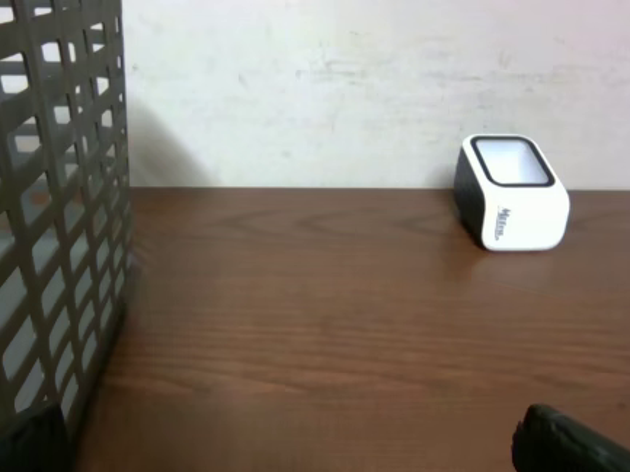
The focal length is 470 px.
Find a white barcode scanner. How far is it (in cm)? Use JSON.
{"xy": [512, 193], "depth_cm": 45.6}
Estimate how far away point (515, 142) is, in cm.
50.8
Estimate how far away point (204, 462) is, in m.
0.277
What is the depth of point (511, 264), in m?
0.466
